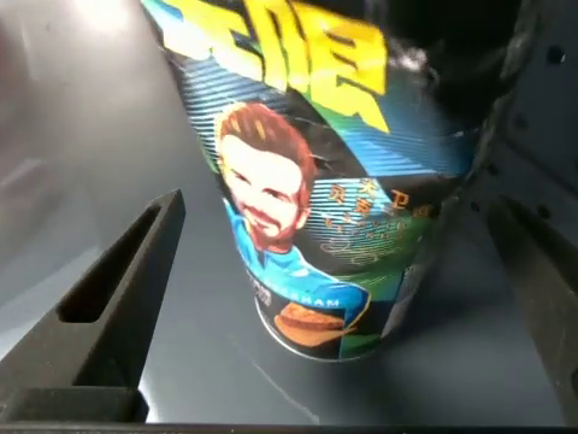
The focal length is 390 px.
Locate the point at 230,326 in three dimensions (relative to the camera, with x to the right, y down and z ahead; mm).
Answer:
(-26, 50, 183)

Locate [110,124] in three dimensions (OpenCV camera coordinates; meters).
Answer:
(-0.121, -0.063, 0.277)

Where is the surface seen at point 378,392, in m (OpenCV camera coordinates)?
(0.037, 0.072, 0.161)

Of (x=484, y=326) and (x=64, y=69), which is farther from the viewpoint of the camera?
(x=64, y=69)

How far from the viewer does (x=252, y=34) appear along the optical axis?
0.060 meters

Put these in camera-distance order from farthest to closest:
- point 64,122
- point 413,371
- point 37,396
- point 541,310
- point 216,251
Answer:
point 64,122
point 216,251
point 413,371
point 541,310
point 37,396

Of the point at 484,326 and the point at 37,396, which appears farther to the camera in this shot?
the point at 484,326

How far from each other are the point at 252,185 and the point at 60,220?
18.6 cm

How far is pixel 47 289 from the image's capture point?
20.4 cm

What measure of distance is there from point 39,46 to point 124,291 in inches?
13.70

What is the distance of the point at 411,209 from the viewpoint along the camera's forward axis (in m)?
0.081

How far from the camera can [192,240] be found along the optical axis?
0.213 meters

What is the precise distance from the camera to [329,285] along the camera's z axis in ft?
0.346

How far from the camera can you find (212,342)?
0.179 m

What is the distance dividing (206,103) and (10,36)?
14.94 inches

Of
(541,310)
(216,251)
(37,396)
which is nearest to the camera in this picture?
(37,396)

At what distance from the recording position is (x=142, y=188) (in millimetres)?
239

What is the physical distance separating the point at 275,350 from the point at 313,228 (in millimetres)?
102

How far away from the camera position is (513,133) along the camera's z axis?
0.147 metres

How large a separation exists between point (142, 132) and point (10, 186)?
0.274ft

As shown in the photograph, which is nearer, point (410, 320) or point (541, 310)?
point (541, 310)

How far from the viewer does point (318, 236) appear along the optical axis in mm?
91

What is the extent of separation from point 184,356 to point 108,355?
0.107m
